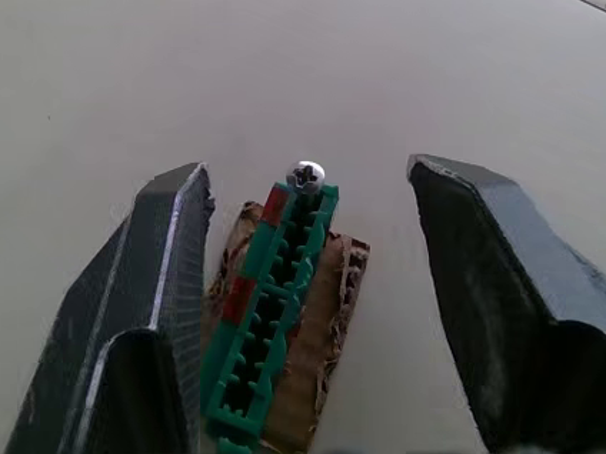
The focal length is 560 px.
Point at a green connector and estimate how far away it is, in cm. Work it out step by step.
Location: (266, 307)
Endpoints: (227, 295), (300, 318)
Apparent span = √((300 - 227)² + (318 - 295)²) = 77 px
Actual span ≈ 1.4 cm
Distance from the camera = focal length · actual span / apparent span = 560 · 1.4 / 77 = 10.2 cm
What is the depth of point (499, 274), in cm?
6.8
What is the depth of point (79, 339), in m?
0.061
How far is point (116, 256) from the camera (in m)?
0.070
